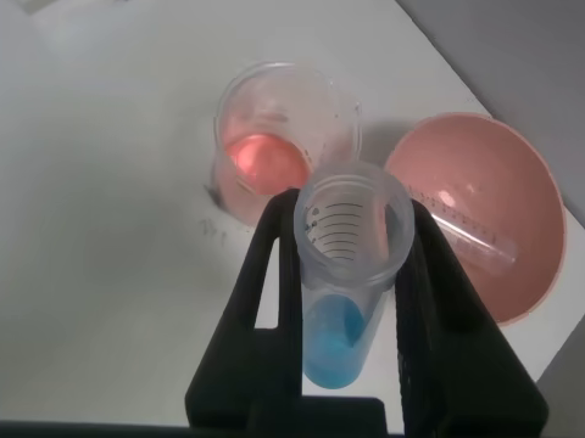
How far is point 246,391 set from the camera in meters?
0.070

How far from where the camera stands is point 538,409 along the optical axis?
63mm

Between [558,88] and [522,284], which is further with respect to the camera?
[558,88]

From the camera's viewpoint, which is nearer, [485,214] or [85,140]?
[85,140]

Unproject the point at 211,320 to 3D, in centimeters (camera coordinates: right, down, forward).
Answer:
(-5.8, 7.3, 28.6)

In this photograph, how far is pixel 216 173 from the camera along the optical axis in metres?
0.303

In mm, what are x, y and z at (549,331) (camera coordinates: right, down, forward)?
(236, 104, 349)

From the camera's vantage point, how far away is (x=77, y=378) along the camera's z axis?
262mm

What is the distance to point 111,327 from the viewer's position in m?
0.271

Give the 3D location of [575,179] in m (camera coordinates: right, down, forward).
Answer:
(0.257, -0.036, 0.344)

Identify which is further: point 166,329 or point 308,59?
point 308,59

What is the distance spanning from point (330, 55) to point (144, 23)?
0.150 meters

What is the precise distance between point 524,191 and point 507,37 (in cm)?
12.5

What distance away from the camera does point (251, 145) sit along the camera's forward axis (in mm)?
310

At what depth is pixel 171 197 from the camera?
0.293m

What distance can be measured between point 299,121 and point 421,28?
6.16 inches

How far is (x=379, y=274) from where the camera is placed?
99 mm

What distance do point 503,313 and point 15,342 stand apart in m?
0.322

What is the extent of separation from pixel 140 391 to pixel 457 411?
0.257 metres

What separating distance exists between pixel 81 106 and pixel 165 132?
0.195ft

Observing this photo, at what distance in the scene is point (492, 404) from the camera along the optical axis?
0.064 meters
